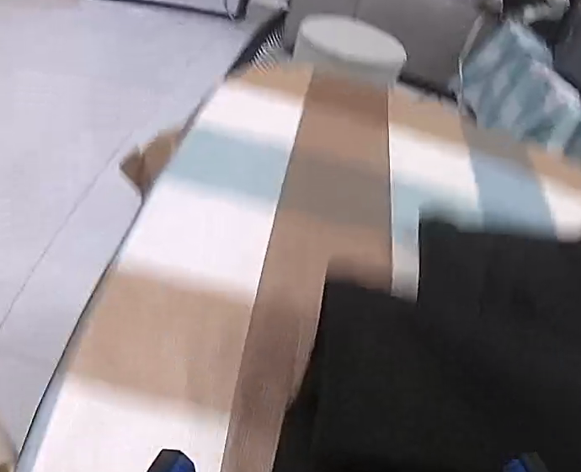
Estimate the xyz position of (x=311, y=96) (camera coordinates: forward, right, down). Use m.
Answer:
(0.378, 0.013, -0.104)

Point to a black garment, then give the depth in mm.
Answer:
(531, 383), 186 mm

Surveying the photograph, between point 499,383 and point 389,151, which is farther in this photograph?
point 389,151

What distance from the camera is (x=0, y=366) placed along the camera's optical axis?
0.66 meters

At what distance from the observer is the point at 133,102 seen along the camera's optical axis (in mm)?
1237

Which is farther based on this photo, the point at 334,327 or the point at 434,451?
the point at 334,327

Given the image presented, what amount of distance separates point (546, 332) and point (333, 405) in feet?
0.38

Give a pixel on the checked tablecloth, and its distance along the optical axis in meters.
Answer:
(228, 265), 0.239 meters

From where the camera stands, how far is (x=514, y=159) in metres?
0.39

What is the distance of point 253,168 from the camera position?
11.70 inches

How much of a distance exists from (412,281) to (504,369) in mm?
78

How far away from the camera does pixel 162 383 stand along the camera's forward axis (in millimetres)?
187

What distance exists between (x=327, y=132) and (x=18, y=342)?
1.966 ft

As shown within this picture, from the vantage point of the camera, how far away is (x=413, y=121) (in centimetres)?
38.8

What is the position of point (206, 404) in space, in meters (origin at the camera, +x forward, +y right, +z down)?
(0.184, -0.032, 0.061)

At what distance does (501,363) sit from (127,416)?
14.6 centimetres

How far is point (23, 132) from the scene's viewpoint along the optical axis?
1065mm

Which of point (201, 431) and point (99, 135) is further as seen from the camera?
point (99, 135)

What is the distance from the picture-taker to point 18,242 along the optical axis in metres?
0.84
